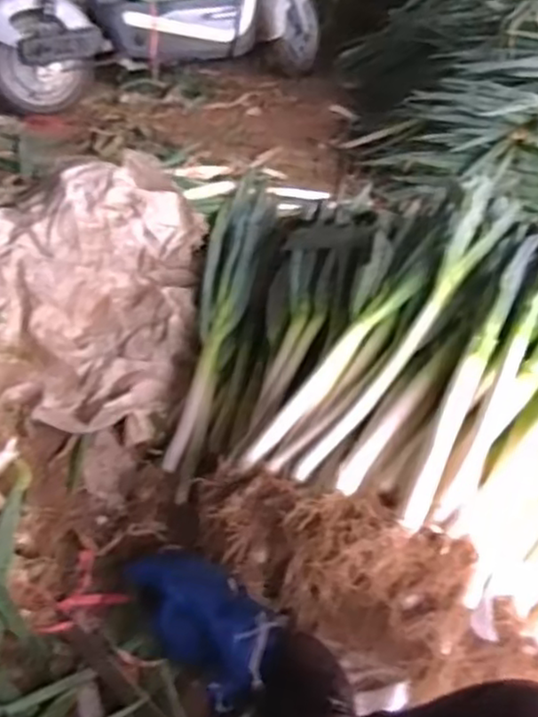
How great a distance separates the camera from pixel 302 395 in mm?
1086

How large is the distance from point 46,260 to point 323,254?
575mm

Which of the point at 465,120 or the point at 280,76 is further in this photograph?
the point at 280,76

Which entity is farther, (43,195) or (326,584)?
(43,195)

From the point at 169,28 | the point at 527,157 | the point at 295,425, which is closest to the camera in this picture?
the point at 295,425

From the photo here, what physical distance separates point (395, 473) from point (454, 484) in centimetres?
7.7

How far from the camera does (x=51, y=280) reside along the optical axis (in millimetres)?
1419

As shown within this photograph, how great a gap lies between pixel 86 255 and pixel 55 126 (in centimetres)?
89.1

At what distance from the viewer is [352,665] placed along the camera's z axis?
0.932 metres

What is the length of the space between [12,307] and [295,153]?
1.073 m

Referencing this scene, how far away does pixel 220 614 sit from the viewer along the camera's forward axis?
0.880 meters

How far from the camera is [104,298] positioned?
1.514 metres

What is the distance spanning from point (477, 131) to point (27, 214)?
1.170 metres

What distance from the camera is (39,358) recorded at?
133.5 centimetres

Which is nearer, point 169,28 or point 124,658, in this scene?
point 124,658

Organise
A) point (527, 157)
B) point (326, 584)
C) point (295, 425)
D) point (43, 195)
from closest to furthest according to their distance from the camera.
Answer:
point (326, 584) < point (295, 425) < point (43, 195) < point (527, 157)

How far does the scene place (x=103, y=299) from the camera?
59.57 inches

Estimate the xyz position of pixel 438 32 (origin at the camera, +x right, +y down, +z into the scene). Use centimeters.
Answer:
(52.3, -100.7, 213.9)

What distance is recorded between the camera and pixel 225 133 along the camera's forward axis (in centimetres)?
220.8

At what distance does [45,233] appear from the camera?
1447 millimetres

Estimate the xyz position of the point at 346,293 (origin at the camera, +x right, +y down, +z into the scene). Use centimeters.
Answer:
(14.2, -11.9, 125.4)

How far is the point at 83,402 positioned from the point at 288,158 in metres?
1.118

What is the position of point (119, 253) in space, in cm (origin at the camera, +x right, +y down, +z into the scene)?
(-32.9, -23.1, 151.2)
